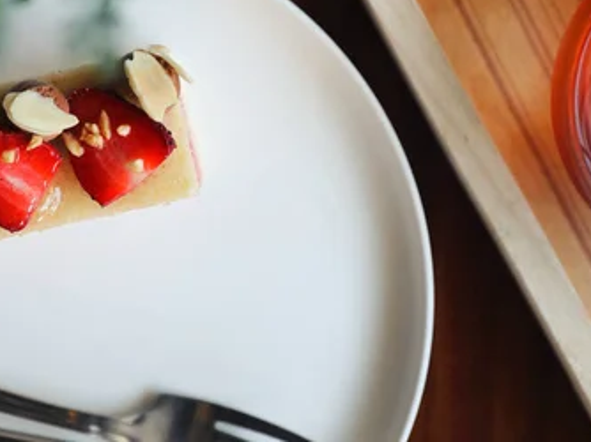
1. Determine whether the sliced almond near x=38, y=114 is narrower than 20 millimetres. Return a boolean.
true
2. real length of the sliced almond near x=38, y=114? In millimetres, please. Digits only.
19
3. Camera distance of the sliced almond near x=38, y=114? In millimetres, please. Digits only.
411
